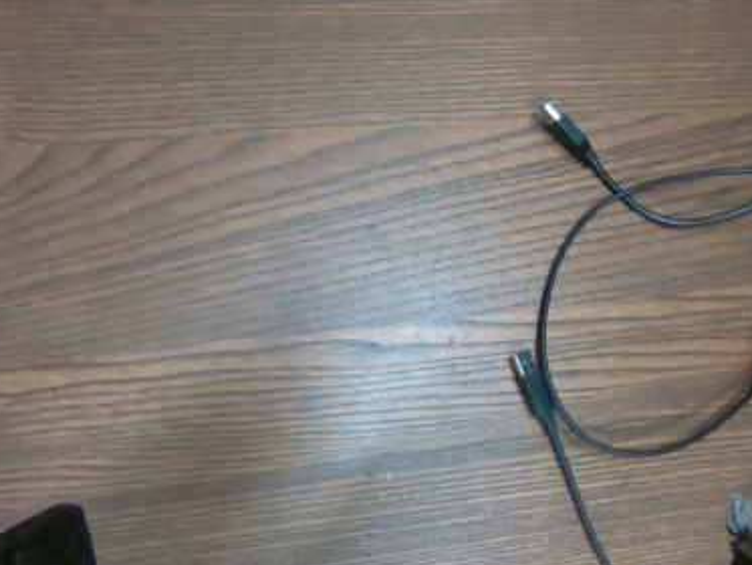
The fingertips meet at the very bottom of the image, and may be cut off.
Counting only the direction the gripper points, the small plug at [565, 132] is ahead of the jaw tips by 34.3 cm.
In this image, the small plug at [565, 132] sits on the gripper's right.
